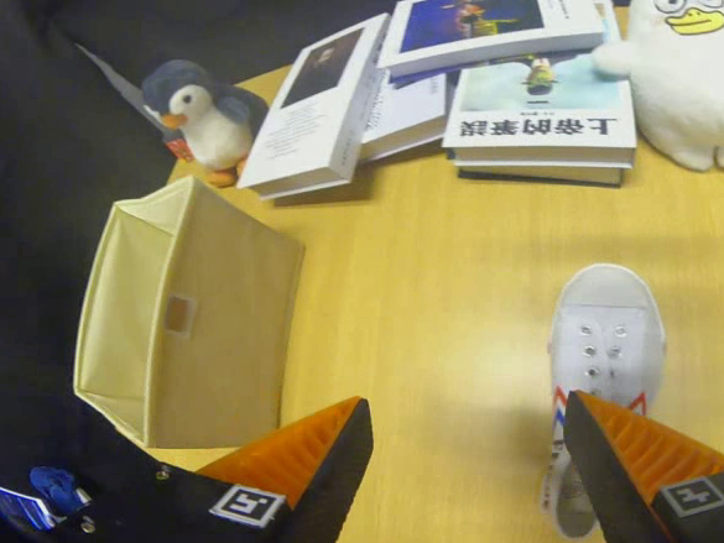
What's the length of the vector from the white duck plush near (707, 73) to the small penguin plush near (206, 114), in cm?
57.4 centimetres
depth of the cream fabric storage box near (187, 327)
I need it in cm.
33.2 centimetres
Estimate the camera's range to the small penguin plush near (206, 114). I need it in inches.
19.6 inches
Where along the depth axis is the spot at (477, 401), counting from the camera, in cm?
32.8 centimetres
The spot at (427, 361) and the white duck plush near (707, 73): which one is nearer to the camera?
the white duck plush near (707, 73)
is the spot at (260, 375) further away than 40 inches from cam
no
